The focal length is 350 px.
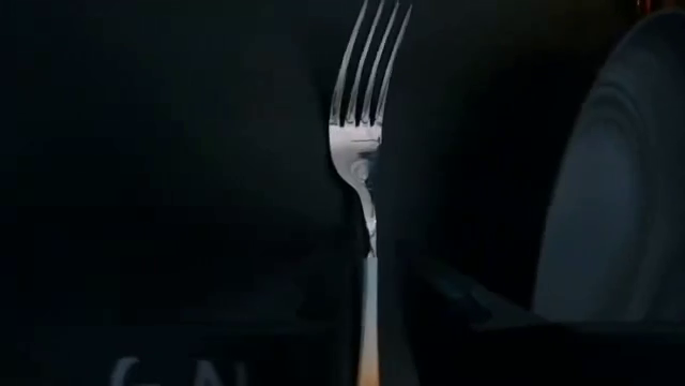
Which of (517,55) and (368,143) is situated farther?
(517,55)

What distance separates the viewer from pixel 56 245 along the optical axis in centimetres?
7.7

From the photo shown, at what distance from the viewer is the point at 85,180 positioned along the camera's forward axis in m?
0.079

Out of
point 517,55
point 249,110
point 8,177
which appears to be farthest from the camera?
point 517,55

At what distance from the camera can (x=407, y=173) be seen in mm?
127

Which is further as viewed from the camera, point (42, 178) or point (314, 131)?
point (314, 131)

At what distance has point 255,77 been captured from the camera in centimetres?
9.6

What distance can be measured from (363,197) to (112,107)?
7.2 cm

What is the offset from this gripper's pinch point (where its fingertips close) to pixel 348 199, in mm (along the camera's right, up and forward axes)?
(-9, 18, 3)

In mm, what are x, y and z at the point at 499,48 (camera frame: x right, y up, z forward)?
(75, 72, 168)

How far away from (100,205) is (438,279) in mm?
80

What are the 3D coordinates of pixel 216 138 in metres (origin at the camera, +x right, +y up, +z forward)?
(-0.034, 0.015, 0.091)

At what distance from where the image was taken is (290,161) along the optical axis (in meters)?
0.102

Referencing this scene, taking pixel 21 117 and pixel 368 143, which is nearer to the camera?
pixel 21 117

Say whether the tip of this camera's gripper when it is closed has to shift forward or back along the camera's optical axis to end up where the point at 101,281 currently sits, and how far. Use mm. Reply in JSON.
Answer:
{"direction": "back", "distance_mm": 27}

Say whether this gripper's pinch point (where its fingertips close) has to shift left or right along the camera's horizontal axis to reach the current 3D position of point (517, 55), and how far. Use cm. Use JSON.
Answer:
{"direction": "right", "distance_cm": 7.8}

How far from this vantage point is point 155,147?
3.31 inches

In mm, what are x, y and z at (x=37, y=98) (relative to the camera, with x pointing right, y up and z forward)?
(-66, 21, 73)

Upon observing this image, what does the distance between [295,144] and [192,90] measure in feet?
0.102

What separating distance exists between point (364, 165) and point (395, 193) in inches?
0.73

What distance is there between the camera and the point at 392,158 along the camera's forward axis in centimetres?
12.2

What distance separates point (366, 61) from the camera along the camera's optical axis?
0.369 feet

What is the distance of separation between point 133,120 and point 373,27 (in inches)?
3.02

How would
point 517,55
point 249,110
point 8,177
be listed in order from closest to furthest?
point 8,177
point 249,110
point 517,55

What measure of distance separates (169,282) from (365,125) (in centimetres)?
7.3

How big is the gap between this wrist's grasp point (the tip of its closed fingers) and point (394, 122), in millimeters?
47

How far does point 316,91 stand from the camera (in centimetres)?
10.6
